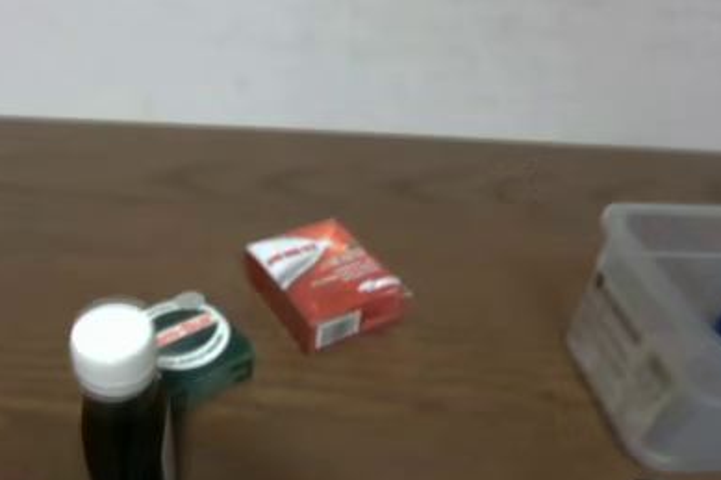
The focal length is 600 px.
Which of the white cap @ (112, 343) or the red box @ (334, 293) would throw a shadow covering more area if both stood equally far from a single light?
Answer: the red box
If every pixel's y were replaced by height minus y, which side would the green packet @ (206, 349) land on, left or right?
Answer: left
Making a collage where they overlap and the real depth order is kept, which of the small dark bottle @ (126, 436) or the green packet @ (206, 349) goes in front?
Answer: the small dark bottle
